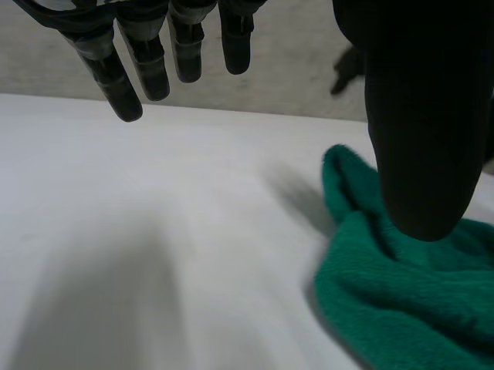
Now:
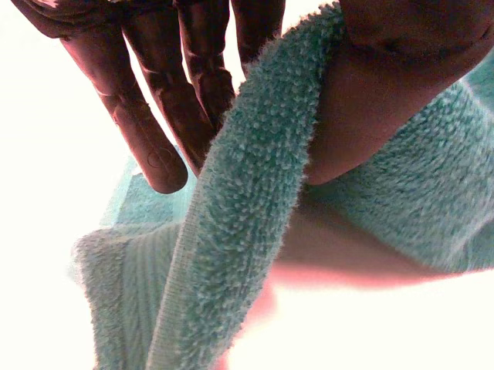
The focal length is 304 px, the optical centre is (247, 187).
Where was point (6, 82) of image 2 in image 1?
out of view
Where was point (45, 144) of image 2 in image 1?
out of view
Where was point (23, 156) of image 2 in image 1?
out of view
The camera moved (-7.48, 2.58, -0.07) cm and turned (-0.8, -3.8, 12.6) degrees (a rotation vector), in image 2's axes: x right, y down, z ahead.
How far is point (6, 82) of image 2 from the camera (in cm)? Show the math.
In image 1: out of view, so can't triangulate
Depth by eye ≈ 57.7 cm
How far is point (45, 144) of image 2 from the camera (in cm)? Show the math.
In image 1: out of view, so can't triangulate
Depth by eye ≈ 57.5 cm
